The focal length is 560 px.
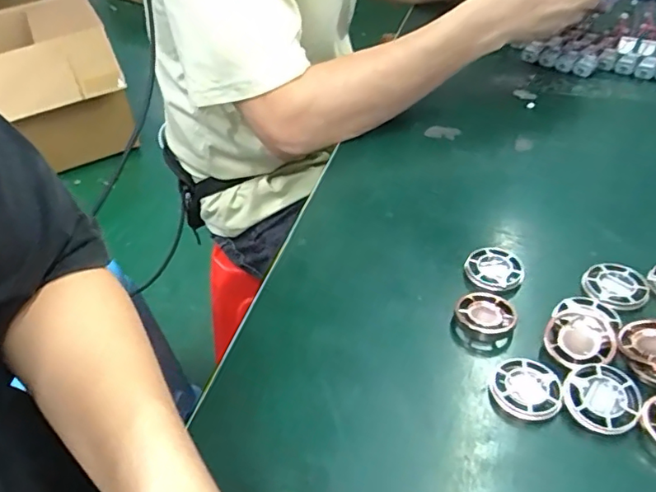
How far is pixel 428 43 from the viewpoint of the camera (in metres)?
0.53

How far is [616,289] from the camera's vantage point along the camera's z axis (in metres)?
0.41

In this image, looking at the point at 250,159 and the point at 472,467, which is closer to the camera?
the point at 472,467

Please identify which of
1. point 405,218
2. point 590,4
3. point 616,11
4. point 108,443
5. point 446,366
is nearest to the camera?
point 108,443

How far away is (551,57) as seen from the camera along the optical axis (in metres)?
0.66

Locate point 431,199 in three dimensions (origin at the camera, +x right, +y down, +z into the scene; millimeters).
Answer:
(91, -42, 510)

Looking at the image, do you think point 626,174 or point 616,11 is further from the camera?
point 616,11

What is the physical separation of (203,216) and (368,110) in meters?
0.39

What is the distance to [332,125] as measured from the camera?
55.4 cm

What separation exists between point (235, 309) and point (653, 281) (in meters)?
0.66

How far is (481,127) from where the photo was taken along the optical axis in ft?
1.90

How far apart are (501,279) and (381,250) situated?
9.4cm

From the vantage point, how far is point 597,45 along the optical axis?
653 mm

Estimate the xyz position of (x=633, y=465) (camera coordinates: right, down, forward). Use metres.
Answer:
(0.165, 0.120, 0.326)

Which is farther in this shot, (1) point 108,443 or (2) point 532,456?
(2) point 532,456

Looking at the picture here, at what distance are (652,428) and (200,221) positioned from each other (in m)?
0.68

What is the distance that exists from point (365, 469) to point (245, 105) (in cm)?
37.8

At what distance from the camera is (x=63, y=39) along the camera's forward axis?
175.2 cm

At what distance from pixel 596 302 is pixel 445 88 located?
0.33 meters

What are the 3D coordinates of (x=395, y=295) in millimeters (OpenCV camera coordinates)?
(48, 36, 419)

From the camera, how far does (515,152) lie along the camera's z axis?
21.59 inches

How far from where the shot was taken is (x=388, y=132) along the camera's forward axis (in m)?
0.59

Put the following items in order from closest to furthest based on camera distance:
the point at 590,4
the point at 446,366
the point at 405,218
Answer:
the point at 446,366
the point at 405,218
the point at 590,4
